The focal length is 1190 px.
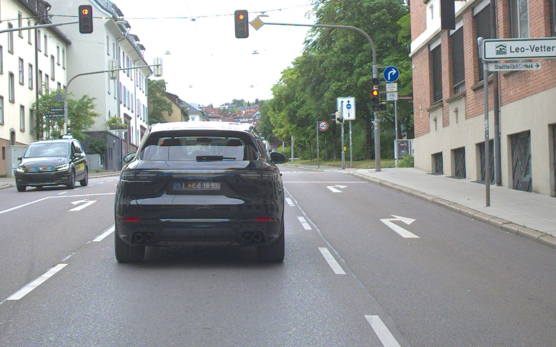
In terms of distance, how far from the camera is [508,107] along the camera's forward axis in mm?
29371

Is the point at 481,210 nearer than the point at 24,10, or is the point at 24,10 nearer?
the point at 481,210

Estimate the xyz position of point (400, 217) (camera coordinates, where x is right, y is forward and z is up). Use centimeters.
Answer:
(227, 2204, -81)

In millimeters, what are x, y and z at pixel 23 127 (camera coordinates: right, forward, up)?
(-15009, 69847, 2693)

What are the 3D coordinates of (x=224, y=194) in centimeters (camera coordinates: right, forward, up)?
(-58, 1289, -23)

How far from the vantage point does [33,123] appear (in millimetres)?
72856

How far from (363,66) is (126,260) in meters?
57.8

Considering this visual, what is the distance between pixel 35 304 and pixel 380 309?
3089mm

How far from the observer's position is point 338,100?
67970 millimetres

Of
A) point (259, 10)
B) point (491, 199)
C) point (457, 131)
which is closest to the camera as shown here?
point (491, 199)

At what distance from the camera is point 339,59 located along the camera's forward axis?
69.0 metres

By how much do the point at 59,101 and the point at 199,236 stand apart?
66.2 metres

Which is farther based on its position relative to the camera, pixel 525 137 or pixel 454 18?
pixel 454 18

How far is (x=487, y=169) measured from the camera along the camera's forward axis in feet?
107

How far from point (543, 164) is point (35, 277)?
15883mm

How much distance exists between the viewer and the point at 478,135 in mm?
33569

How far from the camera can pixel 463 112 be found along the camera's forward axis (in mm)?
35964

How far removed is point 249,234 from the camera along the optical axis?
1275 centimetres

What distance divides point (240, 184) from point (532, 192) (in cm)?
1493

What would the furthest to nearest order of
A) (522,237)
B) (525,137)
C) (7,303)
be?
(525,137), (522,237), (7,303)

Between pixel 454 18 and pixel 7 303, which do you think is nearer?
pixel 7 303

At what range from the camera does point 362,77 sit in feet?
219

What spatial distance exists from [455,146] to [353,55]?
3115 cm
